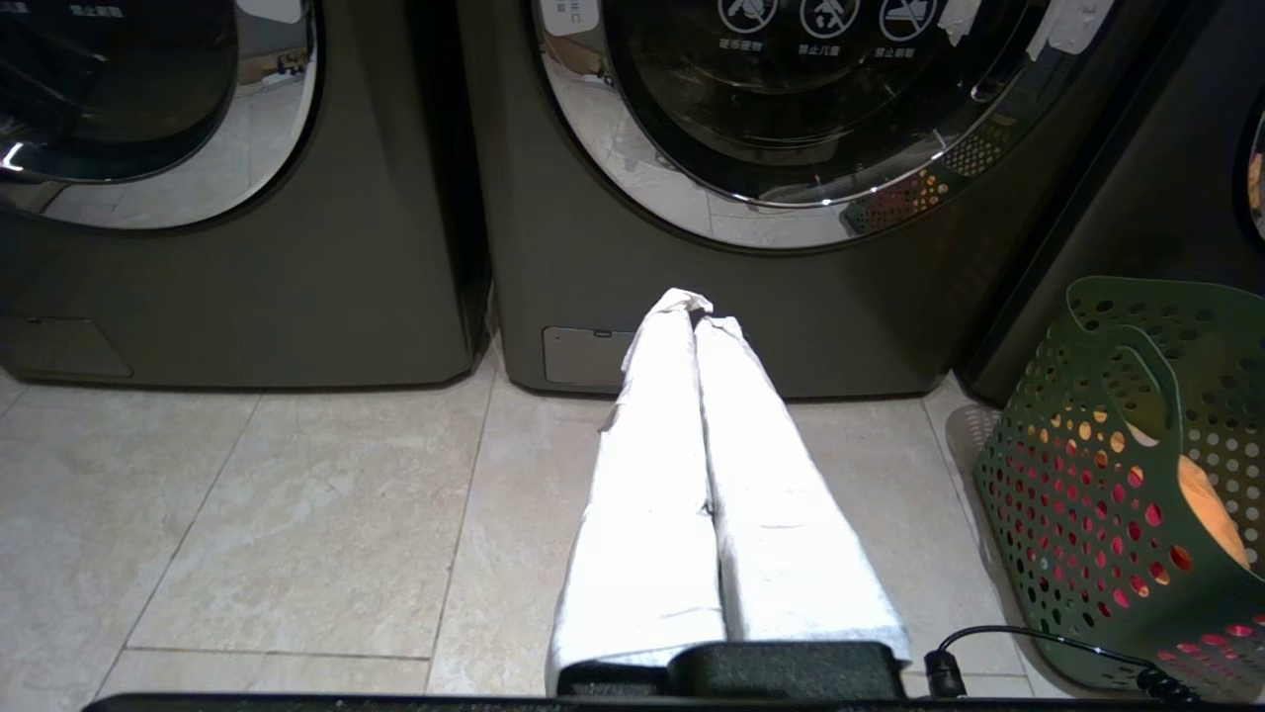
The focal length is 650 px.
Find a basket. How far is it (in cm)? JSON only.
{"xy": [1148, 362], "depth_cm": 56.8}
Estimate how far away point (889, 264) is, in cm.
78.2
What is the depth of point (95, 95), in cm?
62.6
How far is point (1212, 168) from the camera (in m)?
0.68
